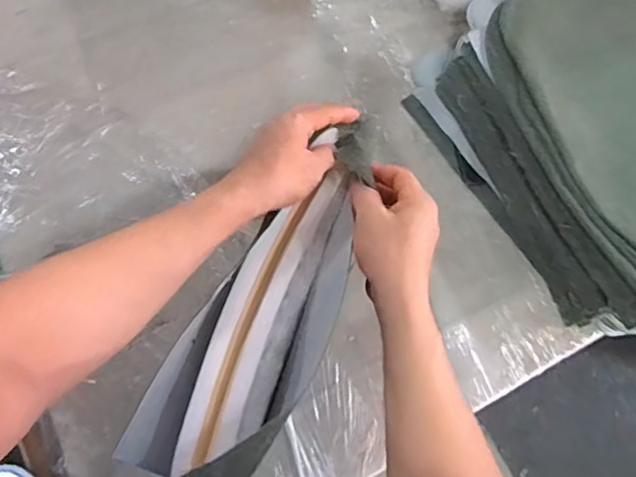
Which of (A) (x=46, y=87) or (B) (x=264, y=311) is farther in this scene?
(A) (x=46, y=87)

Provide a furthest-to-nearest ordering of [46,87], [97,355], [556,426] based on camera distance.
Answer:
[556,426] > [46,87] > [97,355]

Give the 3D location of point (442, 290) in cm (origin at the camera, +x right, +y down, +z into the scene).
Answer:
(16.7, 6.8, 76.8)

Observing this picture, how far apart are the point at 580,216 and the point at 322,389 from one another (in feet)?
1.202

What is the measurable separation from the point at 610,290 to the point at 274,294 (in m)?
0.399

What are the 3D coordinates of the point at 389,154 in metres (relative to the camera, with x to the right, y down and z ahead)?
(0.102, -0.124, 0.800)

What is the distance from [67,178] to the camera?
74.3cm

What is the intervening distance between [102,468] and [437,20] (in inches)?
30.71

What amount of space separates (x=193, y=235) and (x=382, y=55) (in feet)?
1.690

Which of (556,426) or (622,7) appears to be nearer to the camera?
(622,7)

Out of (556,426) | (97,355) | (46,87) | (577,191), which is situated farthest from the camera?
(556,426)

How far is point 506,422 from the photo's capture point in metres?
1.464

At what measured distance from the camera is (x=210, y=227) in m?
0.463

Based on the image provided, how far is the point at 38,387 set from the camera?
15.05 inches

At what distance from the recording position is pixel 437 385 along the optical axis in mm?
451

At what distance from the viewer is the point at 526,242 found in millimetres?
770

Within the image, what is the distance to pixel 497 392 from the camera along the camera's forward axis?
73.2 cm

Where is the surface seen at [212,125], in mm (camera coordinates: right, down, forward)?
(-154, -166, 786)

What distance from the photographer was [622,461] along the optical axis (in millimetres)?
1452

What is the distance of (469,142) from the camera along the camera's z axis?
792mm

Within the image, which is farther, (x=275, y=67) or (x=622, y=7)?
(x=275, y=67)

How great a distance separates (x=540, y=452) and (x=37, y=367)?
1.389m

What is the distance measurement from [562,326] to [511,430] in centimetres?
79.8
